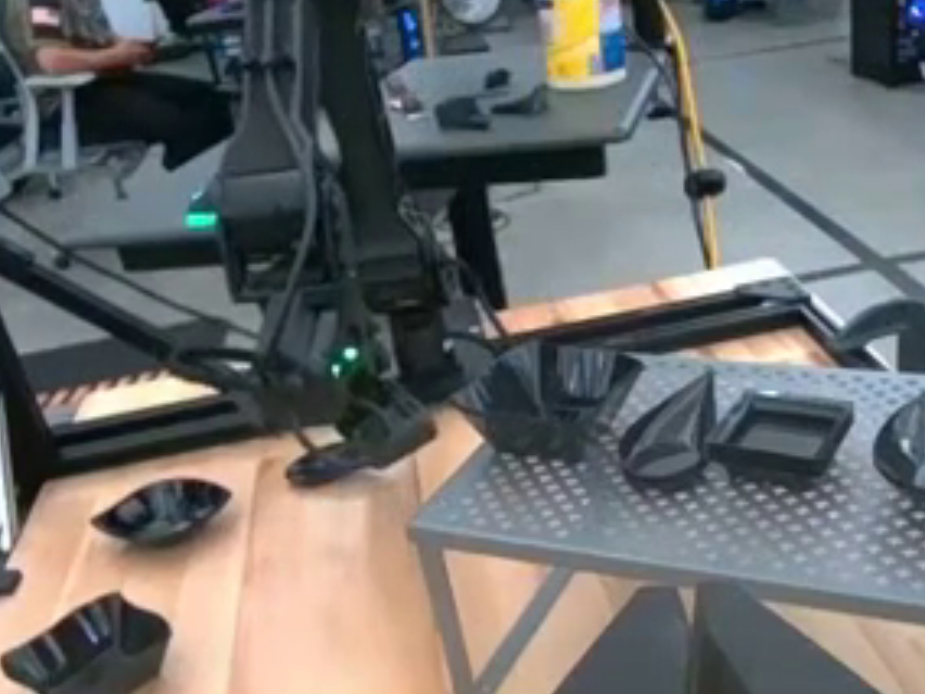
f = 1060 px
the small glossy black square dish @ (776, 441) width (cm): 6.6
range to the small glossy black square dish @ (776, 441) (cm): 55.2
